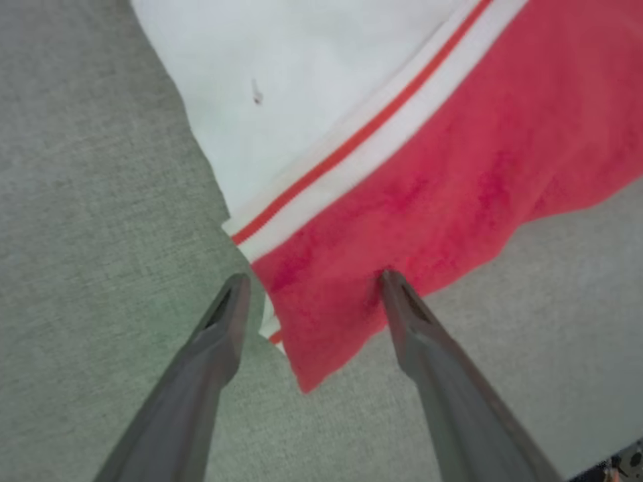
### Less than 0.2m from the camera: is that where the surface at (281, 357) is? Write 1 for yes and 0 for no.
1

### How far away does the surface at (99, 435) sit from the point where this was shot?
From the lens, the surface at (99, 435) is about 0.114m away.

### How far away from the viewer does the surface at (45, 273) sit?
The z-distance from the camera to the surface at (45, 273) is 0.106m.

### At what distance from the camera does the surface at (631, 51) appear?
The distance from the camera to the surface at (631, 51) is 0.122m.

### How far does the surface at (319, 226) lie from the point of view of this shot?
The surface at (319, 226) has a depth from the camera of 0.110m.

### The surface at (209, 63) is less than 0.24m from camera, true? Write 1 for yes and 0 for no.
1

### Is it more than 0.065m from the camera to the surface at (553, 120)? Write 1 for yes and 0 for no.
1

